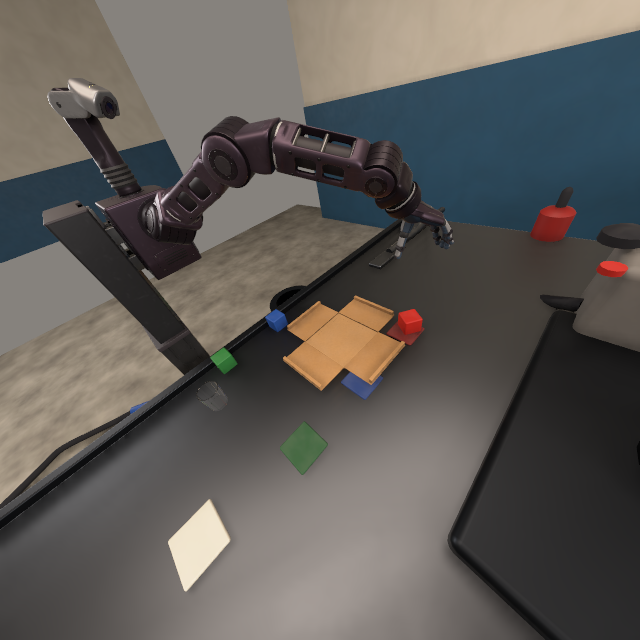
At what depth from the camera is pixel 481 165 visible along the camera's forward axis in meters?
2.07

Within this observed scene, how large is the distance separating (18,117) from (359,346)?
876.7 centimetres

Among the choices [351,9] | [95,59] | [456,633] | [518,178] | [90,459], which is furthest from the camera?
[95,59]

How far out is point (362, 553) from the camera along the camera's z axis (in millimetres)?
389

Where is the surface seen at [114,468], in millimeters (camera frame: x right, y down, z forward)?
(-493, 357, 569)

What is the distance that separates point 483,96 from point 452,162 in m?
0.46

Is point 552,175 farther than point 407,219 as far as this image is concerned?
Yes

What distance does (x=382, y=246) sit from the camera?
3.598 feet

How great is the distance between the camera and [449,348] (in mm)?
638

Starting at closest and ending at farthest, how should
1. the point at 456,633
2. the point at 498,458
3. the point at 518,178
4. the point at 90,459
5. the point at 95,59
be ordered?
the point at 456,633 < the point at 498,458 < the point at 90,459 < the point at 518,178 < the point at 95,59

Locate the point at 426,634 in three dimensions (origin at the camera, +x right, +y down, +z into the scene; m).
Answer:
(0.145, 0.427, 0.322)

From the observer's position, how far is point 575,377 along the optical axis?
0.48 metres

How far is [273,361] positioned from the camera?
719mm

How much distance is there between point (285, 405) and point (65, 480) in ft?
1.81

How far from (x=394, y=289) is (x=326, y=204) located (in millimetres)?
3208

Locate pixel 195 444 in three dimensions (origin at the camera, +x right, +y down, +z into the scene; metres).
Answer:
(-0.302, 0.302, 0.575)

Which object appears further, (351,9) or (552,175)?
(351,9)

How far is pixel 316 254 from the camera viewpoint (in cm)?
297.3

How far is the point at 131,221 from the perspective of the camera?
0.62 metres

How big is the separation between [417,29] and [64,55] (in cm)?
768.0

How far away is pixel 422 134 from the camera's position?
2.23 meters

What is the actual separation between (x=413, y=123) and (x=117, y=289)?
277.7 cm

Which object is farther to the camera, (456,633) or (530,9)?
(530,9)
